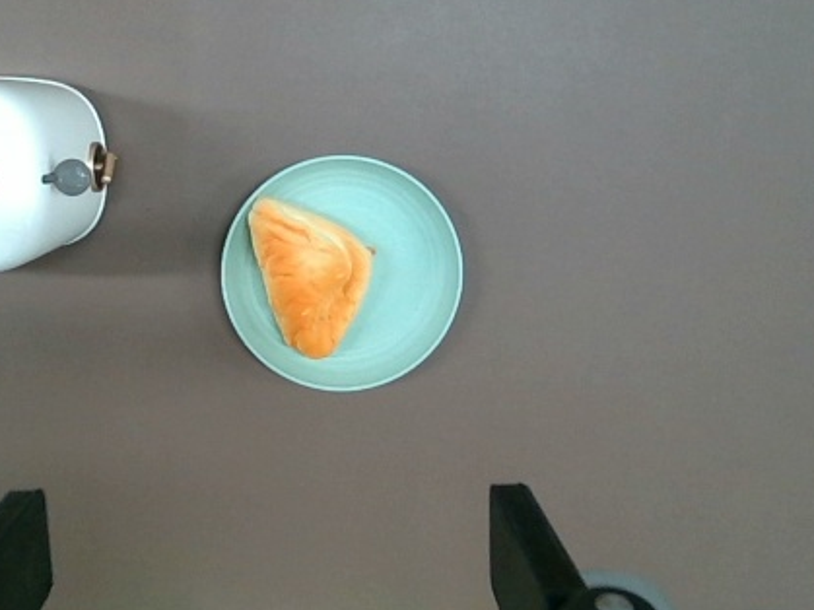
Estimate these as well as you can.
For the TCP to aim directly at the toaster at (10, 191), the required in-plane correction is nineteen centimetres to the left and three centimetres up.
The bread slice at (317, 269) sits forty-four centimetres from the gripper's fingertips.
